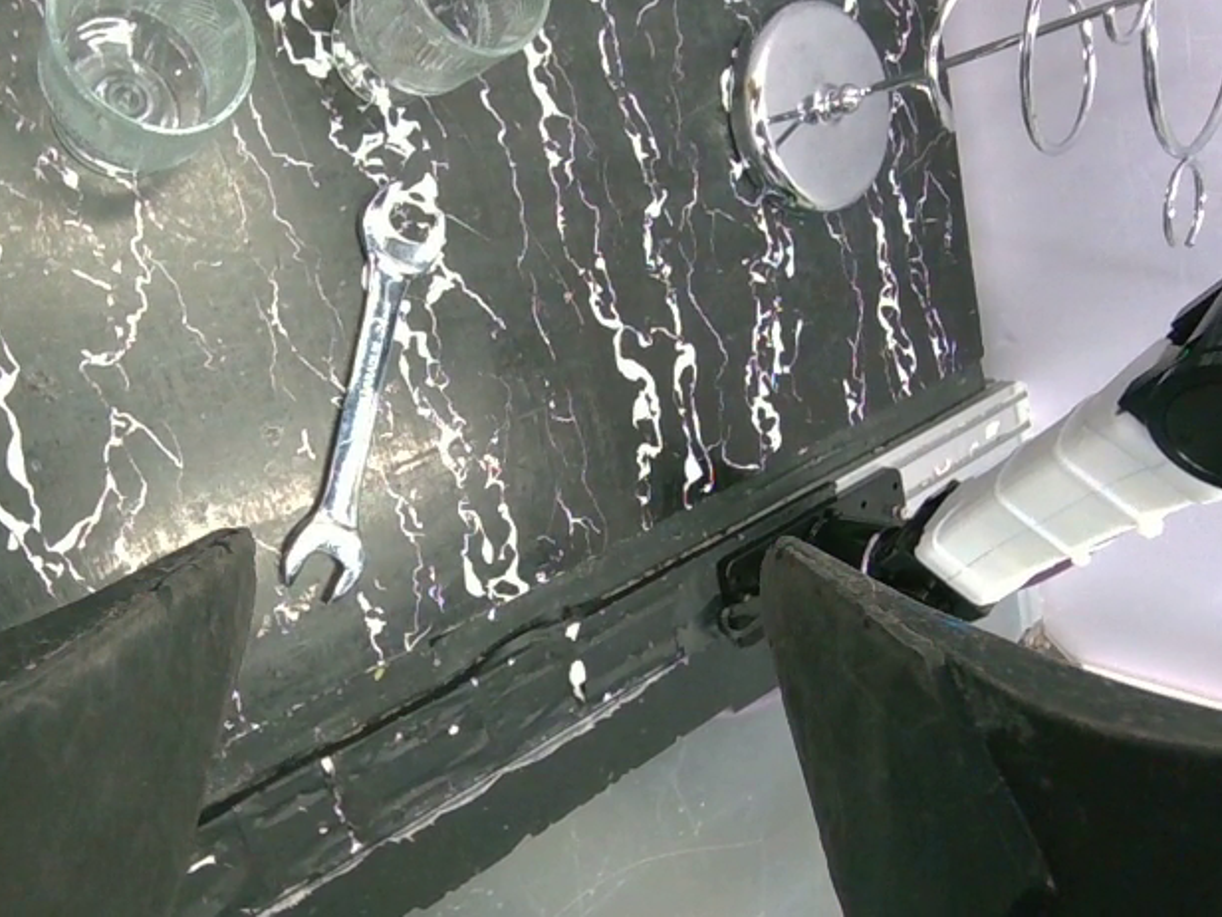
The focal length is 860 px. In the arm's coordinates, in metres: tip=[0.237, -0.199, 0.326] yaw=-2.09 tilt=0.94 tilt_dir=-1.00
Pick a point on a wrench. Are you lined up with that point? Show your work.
Wrench: at (401, 223)
Spot straight below the gripper: (170, 441)
Gap right in the image ≈ 0.121 m
Gap up in the image ≈ 0.114 m
Image right, in the arm's axes = (cos(yaw), sin(yaw)) = (cos(-2.09), sin(-2.09)) = (-0.496, -0.868)
Image up, in the arm's axes = (-sin(yaw), cos(yaw)) = (0.868, -0.496)
Move = gap right * image right + gap up * image up = 0.121 * (-0.496, -0.868) + 0.114 * (0.868, -0.496) = (0.039, -0.162) m
Target = tip + move = (0.237, -0.199) + (0.039, -0.162) = (0.276, -0.361) m
Distance to move = sqrt(0.039^2 + (-0.162)^2) = 0.167 m
Lined up (within 0.02 m)? 0.167 >= 0.02, so no
